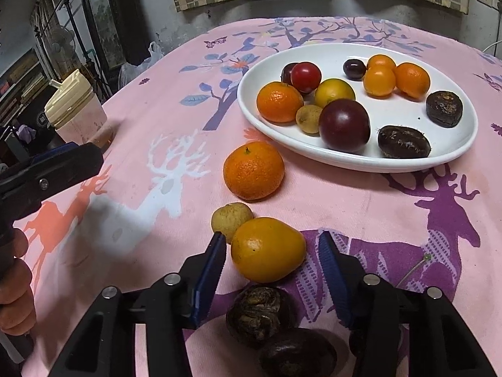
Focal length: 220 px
Query: If pixel rows were numbered from the bottom of the photo upward, which of the wrinkled dark purple fruit at column 260, row 312 or the orange-yellow fruit at column 254, row 167 would sit on a lower-numbered row?
Result: the wrinkled dark purple fruit
Query: A list sorted from nearest to farthest from the camera puts the orange-yellow fruit at column 254, row 167 before the wrinkled dark purple fruit at column 260, row 312. Is that order wrong or correct?
Result: wrong
Query: Suppose a depth sensor read the orange-yellow fruit at column 254, row 167 as exactly as far away as the wrinkled dark purple fruit at column 260, row 312, and the reading for the wrinkled dark purple fruit at column 260, row 312 was accurate. Was the reading for the orange-yellow fruit at column 254, row 167 too low or too high?
Result: too low
